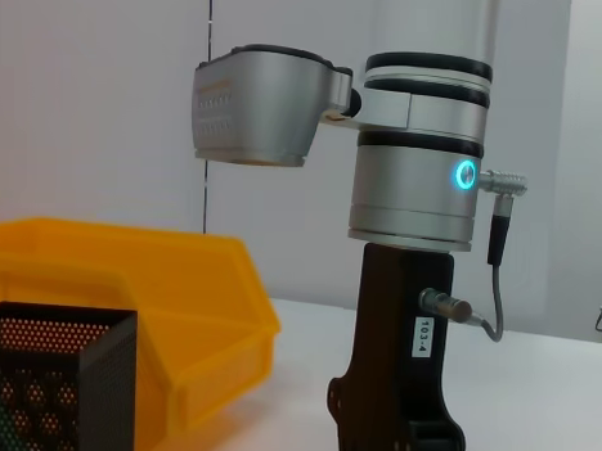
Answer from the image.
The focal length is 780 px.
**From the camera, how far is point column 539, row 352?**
Around 28.8 inches.

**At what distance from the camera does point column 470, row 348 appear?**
Around 29.0 inches.

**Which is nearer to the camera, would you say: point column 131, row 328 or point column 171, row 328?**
Point column 131, row 328.

